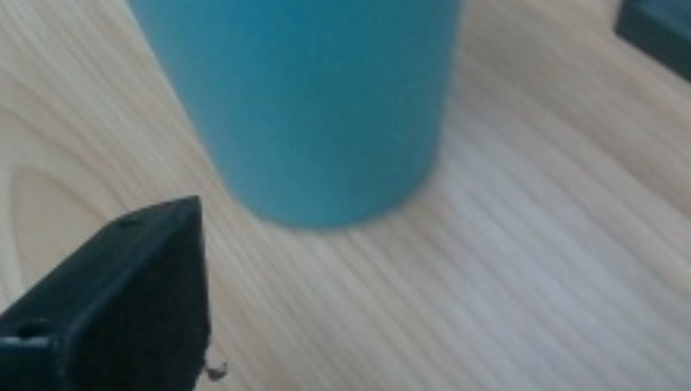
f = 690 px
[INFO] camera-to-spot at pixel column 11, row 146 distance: 199 millimetres
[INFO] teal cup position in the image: column 291, row 4
